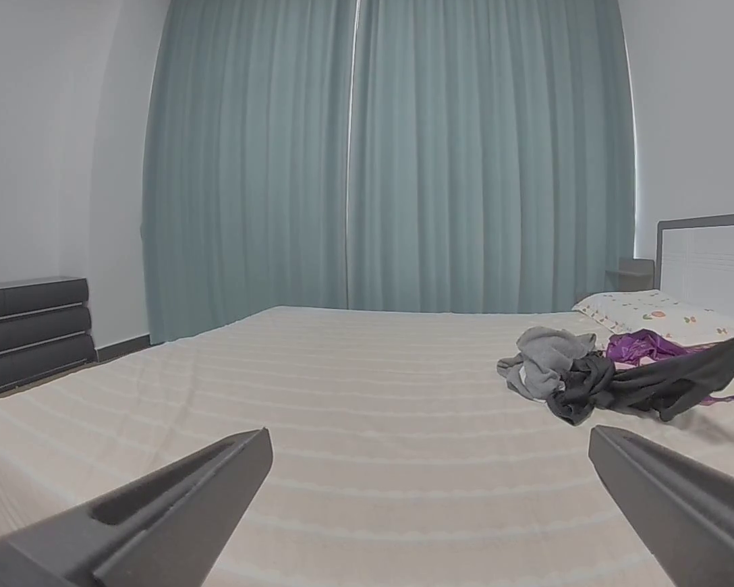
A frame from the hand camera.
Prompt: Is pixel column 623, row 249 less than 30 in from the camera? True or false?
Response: false

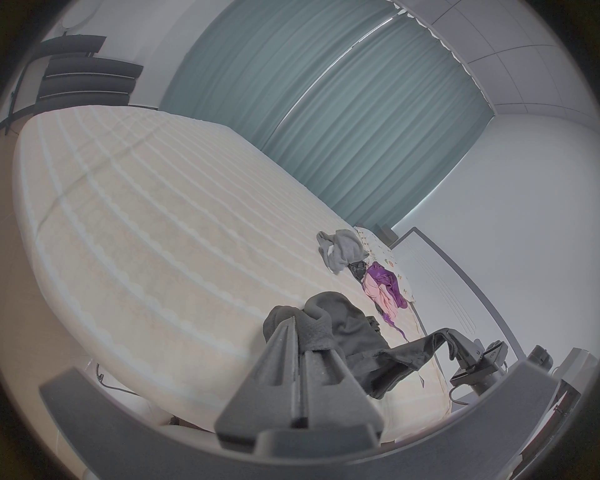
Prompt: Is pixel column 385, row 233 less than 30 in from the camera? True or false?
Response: false

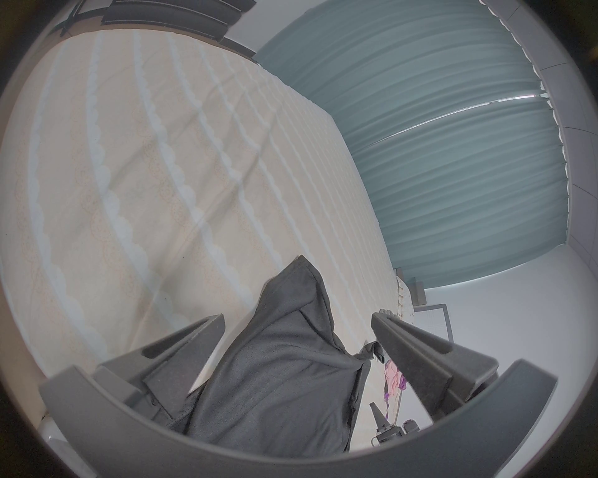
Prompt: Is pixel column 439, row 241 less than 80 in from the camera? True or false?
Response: true

